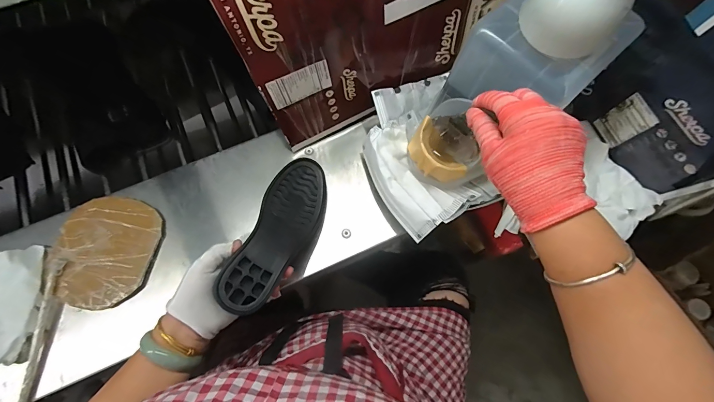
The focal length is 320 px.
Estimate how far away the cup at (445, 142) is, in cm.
43.9
